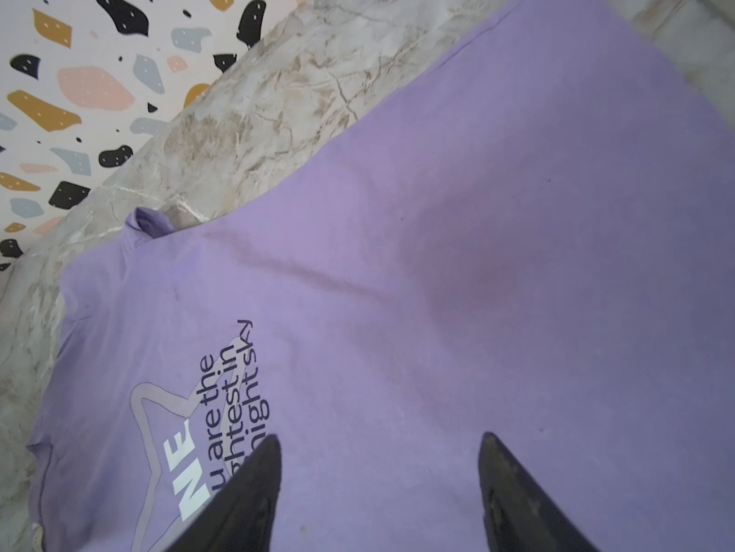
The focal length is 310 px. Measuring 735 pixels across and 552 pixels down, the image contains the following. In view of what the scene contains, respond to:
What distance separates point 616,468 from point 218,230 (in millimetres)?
320

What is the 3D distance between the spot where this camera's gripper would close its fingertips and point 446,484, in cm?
9.6

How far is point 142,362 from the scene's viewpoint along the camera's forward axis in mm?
299

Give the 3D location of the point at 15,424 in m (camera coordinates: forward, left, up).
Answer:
(0.377, 0.407, -0.161)

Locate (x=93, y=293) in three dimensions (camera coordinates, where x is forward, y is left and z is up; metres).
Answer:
(0.365, 0.310, -0.019)

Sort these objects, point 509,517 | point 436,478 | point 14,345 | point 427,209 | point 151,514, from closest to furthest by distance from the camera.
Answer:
point 509,517 < point 436,478 < point 427,209 < point 151,514 < point 14,345

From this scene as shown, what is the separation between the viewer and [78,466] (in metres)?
0.31

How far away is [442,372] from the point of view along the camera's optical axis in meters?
0.18

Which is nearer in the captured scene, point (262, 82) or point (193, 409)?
point (193, 409)

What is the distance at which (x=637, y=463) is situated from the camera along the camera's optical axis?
132mm

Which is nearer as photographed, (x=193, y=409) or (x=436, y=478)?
(x=436, y=478)

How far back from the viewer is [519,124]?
0.619 ft

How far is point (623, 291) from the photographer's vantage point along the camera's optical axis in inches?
5.80

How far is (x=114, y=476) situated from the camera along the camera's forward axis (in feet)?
0.92

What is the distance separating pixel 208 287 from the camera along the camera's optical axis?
0.28m

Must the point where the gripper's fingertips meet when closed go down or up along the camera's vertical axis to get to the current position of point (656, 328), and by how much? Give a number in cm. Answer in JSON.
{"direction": "up", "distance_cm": 2.7}

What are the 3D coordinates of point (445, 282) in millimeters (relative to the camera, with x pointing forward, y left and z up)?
(188, -48, -4)

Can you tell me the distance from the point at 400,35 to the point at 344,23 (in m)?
0.07

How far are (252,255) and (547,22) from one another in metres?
0.26

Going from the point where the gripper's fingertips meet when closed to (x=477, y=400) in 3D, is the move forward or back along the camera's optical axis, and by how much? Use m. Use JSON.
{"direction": "forward", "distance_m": 0.071}

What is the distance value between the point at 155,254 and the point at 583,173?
0.38 meters

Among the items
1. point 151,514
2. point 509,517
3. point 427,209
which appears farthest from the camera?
point 151,514

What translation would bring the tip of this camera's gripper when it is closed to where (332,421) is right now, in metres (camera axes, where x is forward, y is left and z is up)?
(0.106, 0.025, -0.038)

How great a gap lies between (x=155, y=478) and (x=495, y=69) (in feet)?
1.27

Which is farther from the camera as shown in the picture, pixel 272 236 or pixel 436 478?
pixel 272 236

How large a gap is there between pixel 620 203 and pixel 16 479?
596 mm

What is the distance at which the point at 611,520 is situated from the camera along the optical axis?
0.13 m
